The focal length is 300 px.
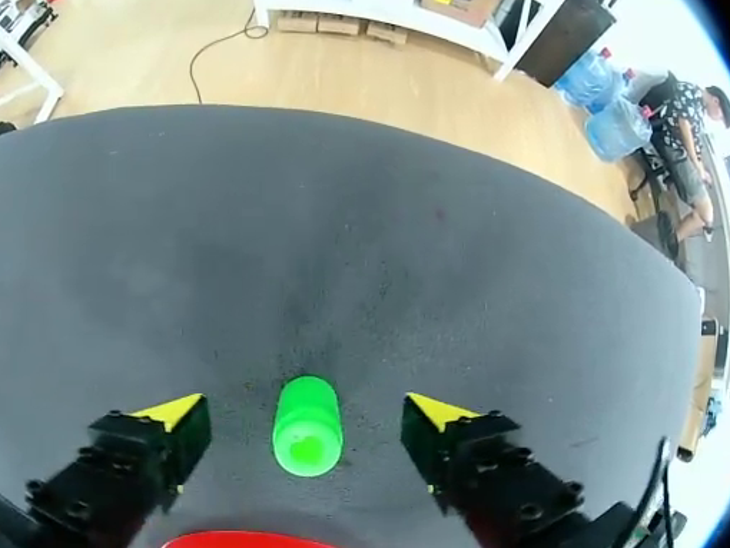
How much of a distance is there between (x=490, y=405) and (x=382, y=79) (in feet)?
3.720

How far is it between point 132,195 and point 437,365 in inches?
7.40

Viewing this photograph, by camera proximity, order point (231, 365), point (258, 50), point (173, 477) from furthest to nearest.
1. point (258, 50)
2. point (231, 365)
3. point (173, 477)

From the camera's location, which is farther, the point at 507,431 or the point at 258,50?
the point at 258,50

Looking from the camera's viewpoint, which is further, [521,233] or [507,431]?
[521,233]

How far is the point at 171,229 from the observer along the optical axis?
0.130 meters

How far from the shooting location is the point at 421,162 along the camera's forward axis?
0.158 meters

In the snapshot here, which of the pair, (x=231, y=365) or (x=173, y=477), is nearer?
(x=173, y=477)

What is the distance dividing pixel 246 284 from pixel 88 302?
3.89 inches

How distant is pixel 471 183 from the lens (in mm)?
162

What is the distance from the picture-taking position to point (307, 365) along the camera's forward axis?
0.134m

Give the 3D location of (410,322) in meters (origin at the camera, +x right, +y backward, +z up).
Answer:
(0.022, -0.145, -0.023)

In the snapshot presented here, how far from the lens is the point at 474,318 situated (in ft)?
0.499

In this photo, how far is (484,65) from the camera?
3.435 feet

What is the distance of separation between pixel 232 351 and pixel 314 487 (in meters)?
0.083

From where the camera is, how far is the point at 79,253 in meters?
0.116

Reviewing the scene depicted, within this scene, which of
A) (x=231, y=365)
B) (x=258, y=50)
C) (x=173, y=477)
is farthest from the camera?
(x=258, y=50)

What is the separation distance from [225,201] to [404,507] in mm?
193

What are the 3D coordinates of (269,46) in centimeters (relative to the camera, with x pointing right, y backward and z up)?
(-33.6, -93.0, 93.9)

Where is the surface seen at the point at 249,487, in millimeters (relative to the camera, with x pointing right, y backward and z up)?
(-56, -120, -111)

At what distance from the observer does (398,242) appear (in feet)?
0.490

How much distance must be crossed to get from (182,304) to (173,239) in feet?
0.110

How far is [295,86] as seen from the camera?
0.918 metres
